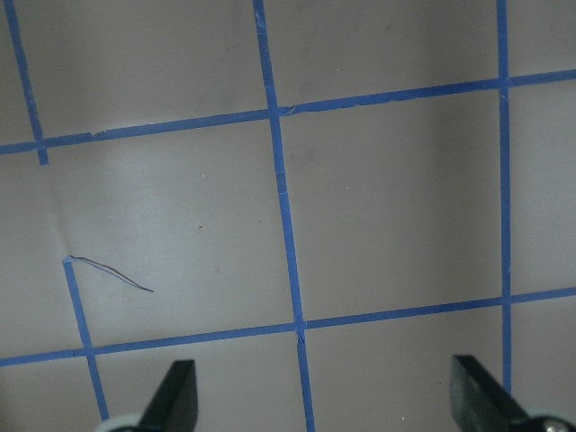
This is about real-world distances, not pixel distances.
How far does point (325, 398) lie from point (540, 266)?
0.292 m

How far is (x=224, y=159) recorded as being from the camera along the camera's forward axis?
1.450ft

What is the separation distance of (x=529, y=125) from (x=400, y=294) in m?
0.227

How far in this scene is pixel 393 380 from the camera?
50.1 cm

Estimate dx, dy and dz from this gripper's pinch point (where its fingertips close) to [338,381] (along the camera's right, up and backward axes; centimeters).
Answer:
(4.7, -14.0, -34.0)

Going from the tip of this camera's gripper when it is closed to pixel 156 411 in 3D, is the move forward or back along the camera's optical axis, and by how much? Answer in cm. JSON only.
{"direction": "back", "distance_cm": 4.8}

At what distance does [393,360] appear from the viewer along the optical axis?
49.5cm

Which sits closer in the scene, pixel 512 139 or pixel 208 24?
pixel 208 24

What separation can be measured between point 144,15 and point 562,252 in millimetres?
513

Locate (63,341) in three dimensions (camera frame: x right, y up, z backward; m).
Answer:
(-0.262, -0.145, -0.483)

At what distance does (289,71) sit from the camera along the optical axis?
16.71 inches

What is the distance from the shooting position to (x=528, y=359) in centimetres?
49.7

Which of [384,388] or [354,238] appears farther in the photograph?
[384,388]

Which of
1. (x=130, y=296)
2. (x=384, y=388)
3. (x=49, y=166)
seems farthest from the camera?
(x=384, y=388)

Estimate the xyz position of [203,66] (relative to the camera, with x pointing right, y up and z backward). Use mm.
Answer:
(-87, 151, -422)

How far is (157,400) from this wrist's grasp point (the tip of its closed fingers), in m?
0.065

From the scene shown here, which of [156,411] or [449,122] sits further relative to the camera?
[449,122]

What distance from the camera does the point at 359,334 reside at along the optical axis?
19.19 inches

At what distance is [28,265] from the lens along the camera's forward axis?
463mm

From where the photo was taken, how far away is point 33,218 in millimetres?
452

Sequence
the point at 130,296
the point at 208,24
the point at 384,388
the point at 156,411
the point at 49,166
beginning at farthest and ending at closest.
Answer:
the point at 384,388
the point at 130,296
the point at 49,166
the point at 208,24
the point at 156,411

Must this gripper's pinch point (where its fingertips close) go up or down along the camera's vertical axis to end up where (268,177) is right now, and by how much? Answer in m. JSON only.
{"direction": "up", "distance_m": 0.099}

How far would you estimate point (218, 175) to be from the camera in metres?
0.446

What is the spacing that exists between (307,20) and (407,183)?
0.196 meters

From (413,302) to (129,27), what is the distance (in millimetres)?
420

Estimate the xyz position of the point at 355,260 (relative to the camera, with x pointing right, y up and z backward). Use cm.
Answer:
(7.3, -5.0, -46.8)

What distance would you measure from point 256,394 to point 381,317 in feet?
0.576
